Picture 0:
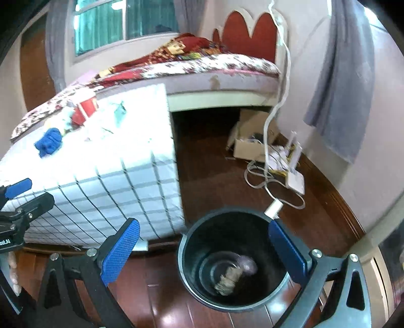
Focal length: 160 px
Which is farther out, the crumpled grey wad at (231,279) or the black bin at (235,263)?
the black bin

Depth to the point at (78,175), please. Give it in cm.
18.4 cm

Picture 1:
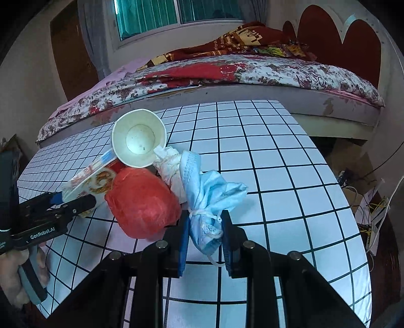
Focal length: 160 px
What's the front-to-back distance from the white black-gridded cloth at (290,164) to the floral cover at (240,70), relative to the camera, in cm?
18.3 cm

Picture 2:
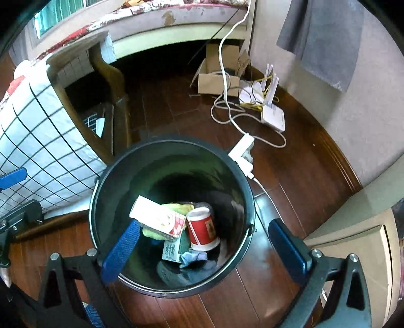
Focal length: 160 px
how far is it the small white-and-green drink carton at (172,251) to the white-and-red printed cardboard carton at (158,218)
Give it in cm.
8.9 cm

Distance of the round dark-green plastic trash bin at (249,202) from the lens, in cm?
19.3 cm

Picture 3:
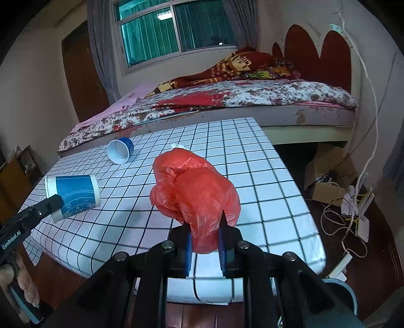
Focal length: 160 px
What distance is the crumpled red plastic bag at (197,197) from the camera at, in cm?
10.2 cm

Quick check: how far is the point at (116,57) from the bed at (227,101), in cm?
215.0 cm

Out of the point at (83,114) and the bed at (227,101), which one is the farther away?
the point at (83,114)

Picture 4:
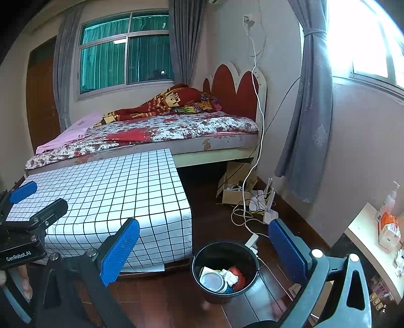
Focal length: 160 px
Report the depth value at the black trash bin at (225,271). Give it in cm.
52.1 cm

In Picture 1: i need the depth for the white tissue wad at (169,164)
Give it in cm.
17.0 cm

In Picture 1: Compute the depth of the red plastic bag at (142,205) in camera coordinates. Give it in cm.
12.5 cm

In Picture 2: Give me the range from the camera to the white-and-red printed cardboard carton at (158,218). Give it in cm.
28.9 cm

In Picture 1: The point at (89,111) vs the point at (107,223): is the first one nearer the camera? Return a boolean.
false

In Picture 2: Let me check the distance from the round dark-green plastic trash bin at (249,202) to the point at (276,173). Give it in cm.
35.4 cm

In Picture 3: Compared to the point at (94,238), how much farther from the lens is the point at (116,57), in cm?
127.4 cm

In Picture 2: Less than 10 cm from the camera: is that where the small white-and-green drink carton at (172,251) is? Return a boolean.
false

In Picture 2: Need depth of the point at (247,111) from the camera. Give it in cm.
62.3 cm

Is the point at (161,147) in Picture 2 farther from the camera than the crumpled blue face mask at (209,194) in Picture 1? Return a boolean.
true

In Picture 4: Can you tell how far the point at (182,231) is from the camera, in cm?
47.2 cm

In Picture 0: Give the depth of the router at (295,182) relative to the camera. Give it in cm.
68.6 cm

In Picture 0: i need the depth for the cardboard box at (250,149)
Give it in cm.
81.8 cm

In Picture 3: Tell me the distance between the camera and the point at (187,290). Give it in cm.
14.9 cm

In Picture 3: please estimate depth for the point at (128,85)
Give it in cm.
176.4 cm

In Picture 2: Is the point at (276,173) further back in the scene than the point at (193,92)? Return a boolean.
false

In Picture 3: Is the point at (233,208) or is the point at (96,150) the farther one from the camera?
the point at (96,150)

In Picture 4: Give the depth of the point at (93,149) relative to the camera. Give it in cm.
77.9 cm

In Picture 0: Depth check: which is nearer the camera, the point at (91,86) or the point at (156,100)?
the point at (156,100)

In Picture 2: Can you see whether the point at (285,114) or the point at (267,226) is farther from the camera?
the point at (285,114)

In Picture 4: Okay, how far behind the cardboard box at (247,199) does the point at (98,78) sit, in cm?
56.7 cm

